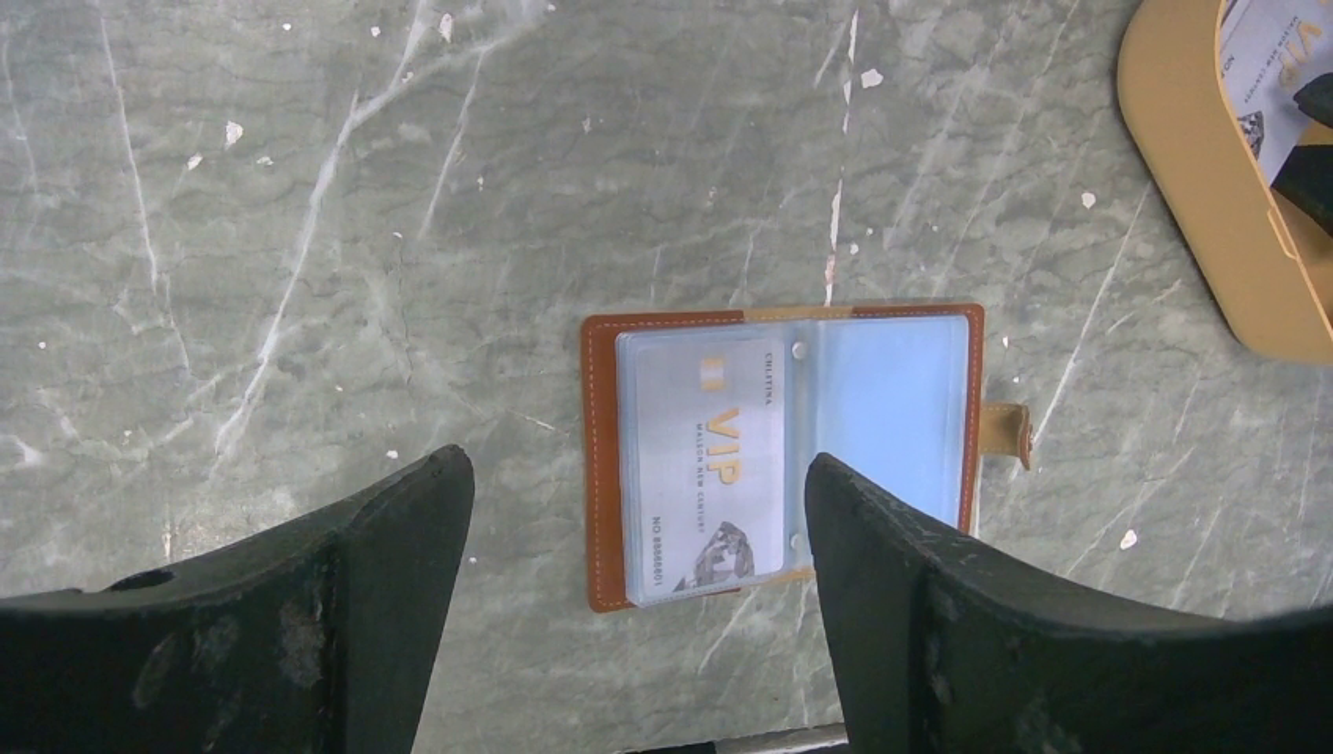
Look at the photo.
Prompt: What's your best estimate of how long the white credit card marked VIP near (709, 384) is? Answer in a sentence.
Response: Along its longest axis, the white credit card marked VIP near (709, 384) measures 3.4 inches.

